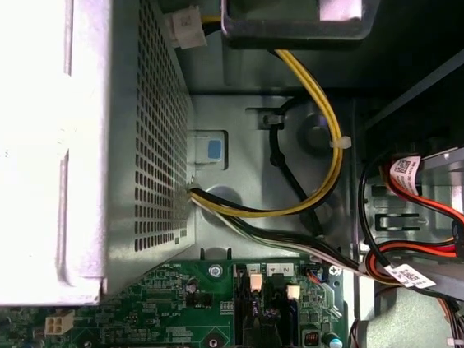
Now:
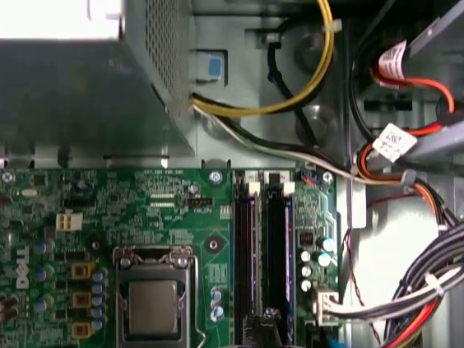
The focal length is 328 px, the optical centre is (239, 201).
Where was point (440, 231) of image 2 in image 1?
[456, 345]
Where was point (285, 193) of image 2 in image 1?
[290, 297]
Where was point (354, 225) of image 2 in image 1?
[361, 318]
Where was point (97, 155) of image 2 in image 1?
hidden
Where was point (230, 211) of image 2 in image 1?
[231, 307]
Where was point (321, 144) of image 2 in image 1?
[326, 228]
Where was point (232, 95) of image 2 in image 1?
[233, 179]
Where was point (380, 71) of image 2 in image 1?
[391, 180]
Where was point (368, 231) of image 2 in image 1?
[377, 321]
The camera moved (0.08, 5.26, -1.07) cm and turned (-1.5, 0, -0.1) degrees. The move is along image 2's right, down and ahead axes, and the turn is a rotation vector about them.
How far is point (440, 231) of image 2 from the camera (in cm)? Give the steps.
Same point in image 1: (456, 345)
Lens distortion: small
With the camera's turn undone = (456, 345) rotated by (1.5, 0, 0.1) degrees = (453, 335)
Disparity in y = 335 − 231 = 104 px
Pixels from centre = 335 − 201 = 134 px
Depth = (focal length × move down − pixels from centre × move ahead) ÷ disparity = (328 × 5.26 − 134 × (-1.07)) ÷ 104 = (1725.28 − (-143.38)) ÷ 104 = 1868.66 ÷ 104 = 18.0 cm
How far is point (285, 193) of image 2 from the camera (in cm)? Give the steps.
Same point in image 1: (290, 297)
Lens distortion: small
With the camera's turn undone = (290, 297) rotated by (1.5, 0, 0.1) degrees = (289, 288)
Disparity in y = 288 − 193 = 95 px
Pixels from centre = 288 − 201 = 87 px
Depth = (focal length × move down − pixels from centre × move ahead) ÷ disparity = (328 × 5.26 − 87 × (-1.07)) ÷ 95 = (1725.28 − (-93.09)) ÷ 95 = 1818.37 ÷ 95 = 19.1 cm
